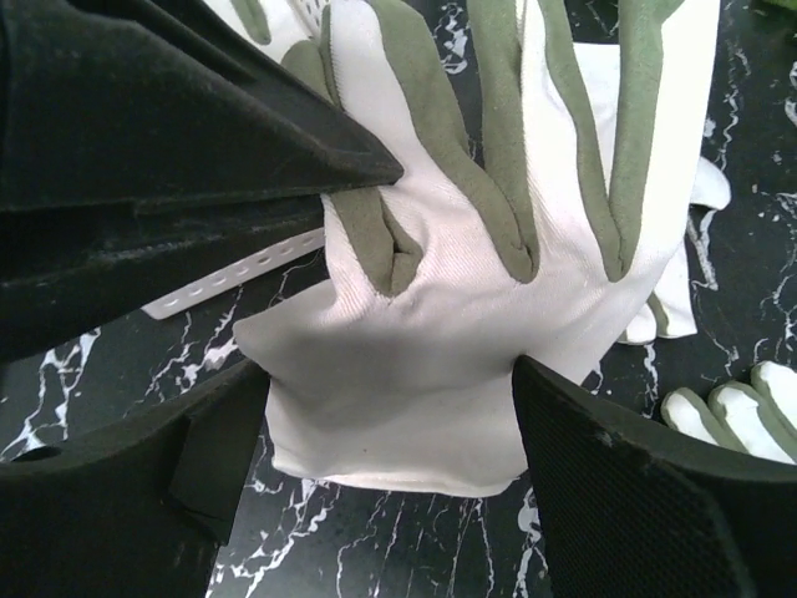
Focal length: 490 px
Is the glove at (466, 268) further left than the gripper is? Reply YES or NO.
NO
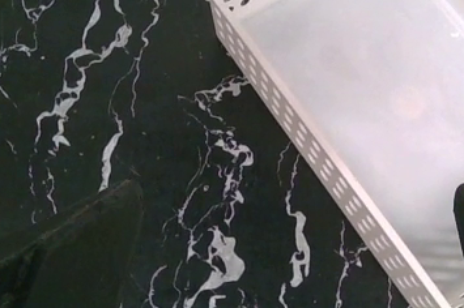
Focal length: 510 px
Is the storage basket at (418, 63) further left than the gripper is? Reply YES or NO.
NO
